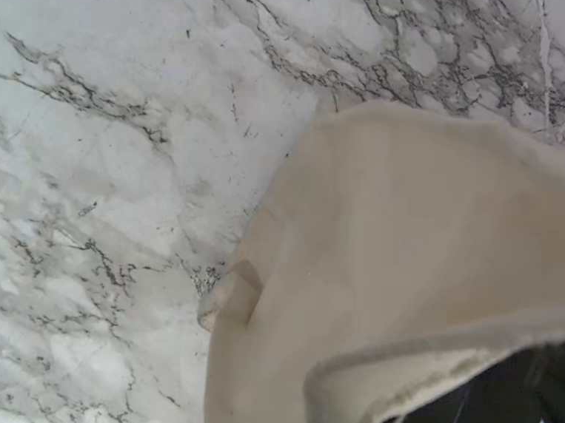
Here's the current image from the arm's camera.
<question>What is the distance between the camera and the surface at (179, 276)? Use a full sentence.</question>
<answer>The distance between the lens and the surface at (179, 276) is 27.6 centimetres.</answer>
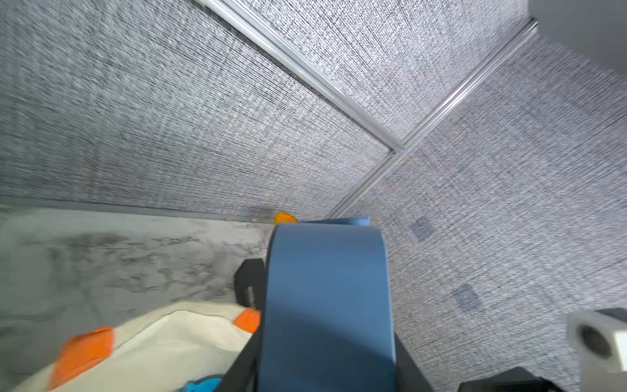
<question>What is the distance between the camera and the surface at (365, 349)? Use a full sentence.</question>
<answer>The distance between the lens and the surface at (365, 349) is 6.8 centimetres.</answer>
